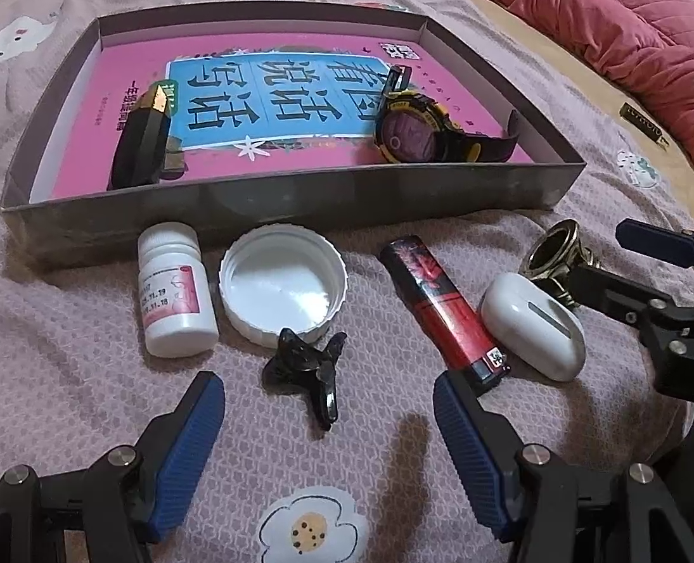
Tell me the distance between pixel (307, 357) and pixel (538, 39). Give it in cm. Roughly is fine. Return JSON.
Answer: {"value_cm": 73}
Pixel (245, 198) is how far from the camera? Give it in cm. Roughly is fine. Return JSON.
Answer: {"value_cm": 14}
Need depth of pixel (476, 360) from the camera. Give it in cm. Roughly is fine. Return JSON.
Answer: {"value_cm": 15}
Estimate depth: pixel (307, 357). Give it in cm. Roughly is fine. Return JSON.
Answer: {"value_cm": 13}
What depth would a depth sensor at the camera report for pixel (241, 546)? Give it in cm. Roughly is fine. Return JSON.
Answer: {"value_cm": 10}
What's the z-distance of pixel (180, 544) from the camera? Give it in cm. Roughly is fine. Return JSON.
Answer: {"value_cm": 9}
